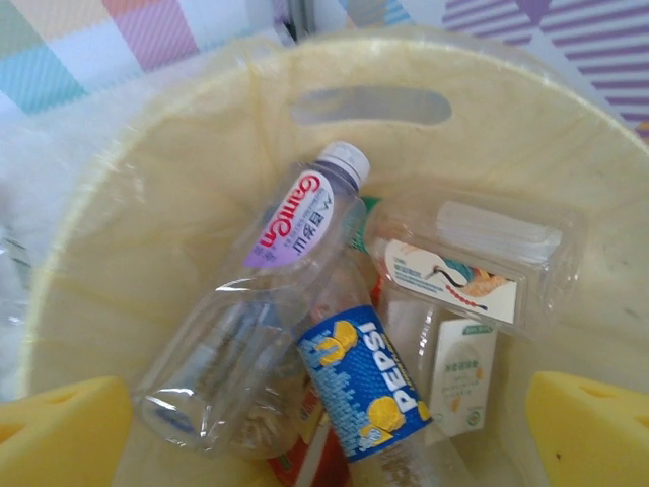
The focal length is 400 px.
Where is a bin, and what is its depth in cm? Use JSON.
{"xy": [158, 210], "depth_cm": 19.6}
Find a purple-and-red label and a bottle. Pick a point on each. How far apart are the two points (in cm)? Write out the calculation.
Purple-and-red label: pixel (298, 223), depth: about 21.3 cm
Bottle: pixel (195, 398), depth: about 19.2 cm
Gap across the image: about 9.8 cm
Depth gap = 21.3 - 19.2 = 2.1 cm
Total distance = sqrt(gap across the image^2 + depth gap^2) = sqrt(9.8^2 + 2.1^2) = 10.0 cm
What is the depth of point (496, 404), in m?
0.28
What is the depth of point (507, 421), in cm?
27.4
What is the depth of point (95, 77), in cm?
56.6
